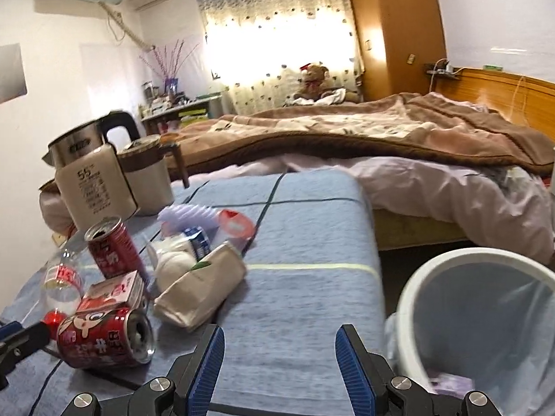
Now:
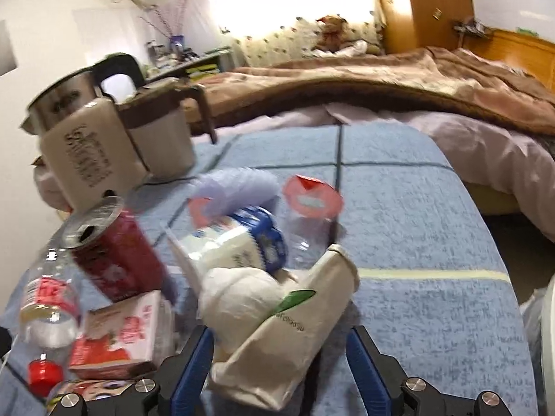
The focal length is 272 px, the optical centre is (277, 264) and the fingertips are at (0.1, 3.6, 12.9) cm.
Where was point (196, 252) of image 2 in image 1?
[159, 249]
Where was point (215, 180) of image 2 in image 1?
[172, 210]
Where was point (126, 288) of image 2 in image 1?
[118, 269]
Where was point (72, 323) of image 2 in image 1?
[79, 294]
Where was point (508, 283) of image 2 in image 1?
[367, 271]
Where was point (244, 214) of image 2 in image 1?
[188, 230]
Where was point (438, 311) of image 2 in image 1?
[300, 286]
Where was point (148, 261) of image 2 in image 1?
[133, 255]
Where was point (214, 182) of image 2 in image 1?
[172, 211]
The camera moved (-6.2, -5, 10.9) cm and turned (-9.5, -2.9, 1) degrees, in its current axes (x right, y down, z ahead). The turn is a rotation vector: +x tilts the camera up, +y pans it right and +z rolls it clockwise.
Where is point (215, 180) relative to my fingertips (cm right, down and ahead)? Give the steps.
Match in image 1: (172, 210)
Lens distortion: too large to triangulate
Estimated depth ≈ 15.7 cm
Right of the camera ≈ -3.8 cm
Down from the camera ≈ -5.1 cm
Offset = (right, down, depth) − fingertips = (-3.8, -5.1, 15.7) − (0.1, 3.6, 12.9) = (-3.9, -8.7, 2.8) cm
Between the fingers? no
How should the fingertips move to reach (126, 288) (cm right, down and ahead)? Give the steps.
Match in image 1: (118, 269)
Lens distortion: noticeable, but triangulation still works here
Corrected for the turn = (118, 269) rotated by (9.5, 2.9, -1) degrees = (134, 227)
Parallax in y = 227 − 288 = -61 px
Pixels from centre = 227 − 264 = -37 px
Depth = (focal length × move down − pixels from centre × move ahead) ÷ parallax = (272 × (-5) − (-37) × 10.9) ÷ (-61) = (-1360 − (-403.3)) ÷ (-61) = -956.7 ÷ (-61) = 15.7 cm
Right of the camera ≈ -9.8 cm
Down from the camera ≈ 1.6 cm
Offset = (right, down, depth) − fingertips = (-9.8, 1.6, 15.7) − (0.1, 3.6, 12.9) = (-9.9, -2.0, 2.8) cm
Between the fingers? no
